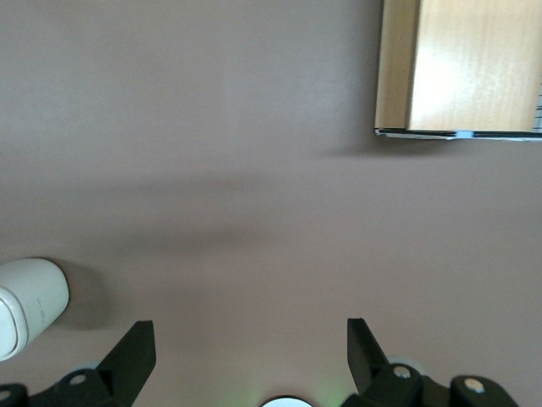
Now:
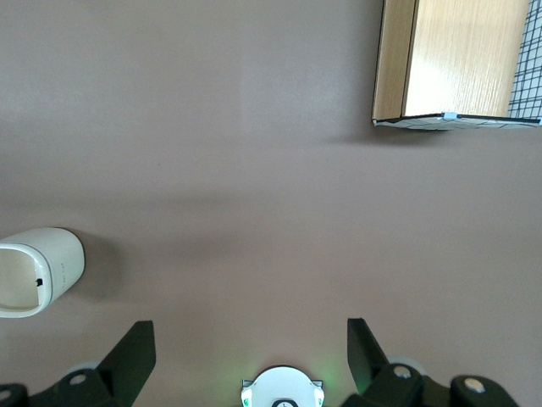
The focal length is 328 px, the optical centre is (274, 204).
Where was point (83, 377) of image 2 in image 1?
on the gripper
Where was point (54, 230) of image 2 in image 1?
[33, 260]
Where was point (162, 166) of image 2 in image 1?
[144, 188]
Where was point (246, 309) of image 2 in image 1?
[242, 337]
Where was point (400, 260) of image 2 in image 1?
[410, 282]
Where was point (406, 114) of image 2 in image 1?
[411, 125]
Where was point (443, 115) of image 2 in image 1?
[455, 134]
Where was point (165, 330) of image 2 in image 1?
[158, 360]
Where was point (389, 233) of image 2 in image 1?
[397, 253]
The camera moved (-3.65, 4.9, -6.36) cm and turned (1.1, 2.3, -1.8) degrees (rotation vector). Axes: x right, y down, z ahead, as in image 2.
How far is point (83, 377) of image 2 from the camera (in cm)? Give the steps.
Same point in image 1: it moves with the camera, so can't triangulate
Depth ~ 9.4 cm
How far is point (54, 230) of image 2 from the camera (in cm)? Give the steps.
Same point in image 1: (33, 260)
Lens distortion: small
With the camera's turn undone = (33, 260) rotated by (-1.1, -2.3, 1.8) degrees = (9, 260)
Parallax in x = 9 - 54 = -45 px
Pixels from centre = 9 - 274 = -265 px
Depth = (focal length * move right - pixels from centre * move ahead) / parallax = (328 * (-3.65) - (-265) * (-6.36)) / (-45) = (-1197.2 - 1685.4) / (-45) = -2882.6 / (-45) = 64.1 cm
